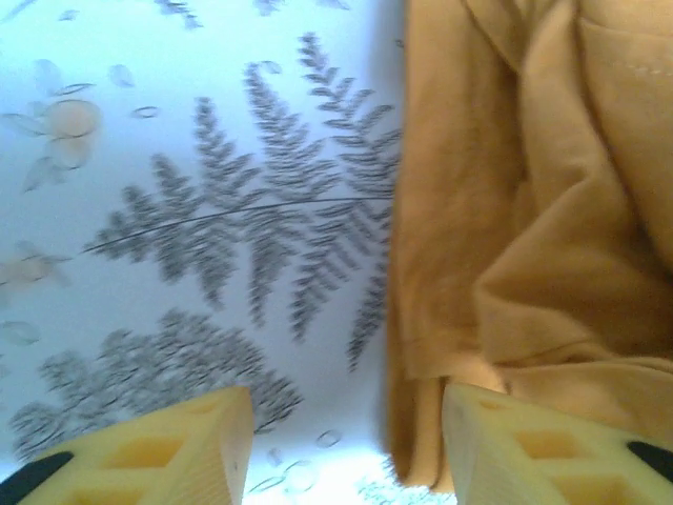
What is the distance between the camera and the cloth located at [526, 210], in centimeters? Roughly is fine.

Approximately 11 centimeters

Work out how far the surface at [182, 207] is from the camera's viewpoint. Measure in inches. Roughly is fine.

Approximately 5 inches

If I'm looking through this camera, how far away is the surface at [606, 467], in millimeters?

Approximately 58 millimeters

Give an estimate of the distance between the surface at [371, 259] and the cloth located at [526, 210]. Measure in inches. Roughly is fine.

Approximately 2 inches

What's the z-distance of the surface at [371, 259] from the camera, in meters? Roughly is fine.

Approximately 0.12 meters

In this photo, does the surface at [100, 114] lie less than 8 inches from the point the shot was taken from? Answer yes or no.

Yes

